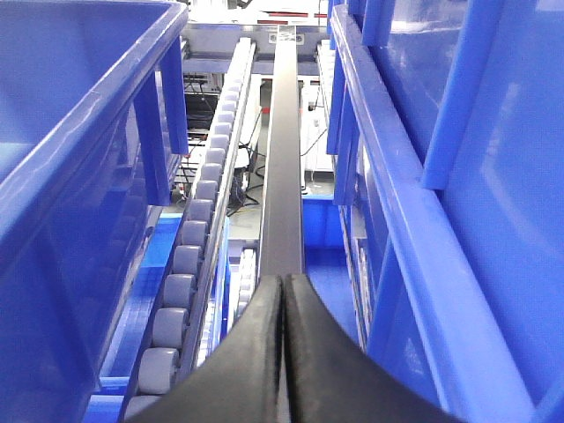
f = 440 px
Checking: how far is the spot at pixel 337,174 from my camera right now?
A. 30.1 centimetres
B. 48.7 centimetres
B
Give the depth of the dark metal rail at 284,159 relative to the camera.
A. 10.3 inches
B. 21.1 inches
B
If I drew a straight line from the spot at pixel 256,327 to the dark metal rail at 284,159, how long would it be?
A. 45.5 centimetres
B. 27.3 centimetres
A
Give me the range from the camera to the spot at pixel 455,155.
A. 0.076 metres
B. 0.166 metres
B
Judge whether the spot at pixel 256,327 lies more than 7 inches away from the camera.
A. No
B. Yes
A
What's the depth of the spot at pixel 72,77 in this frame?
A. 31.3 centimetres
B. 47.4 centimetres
B
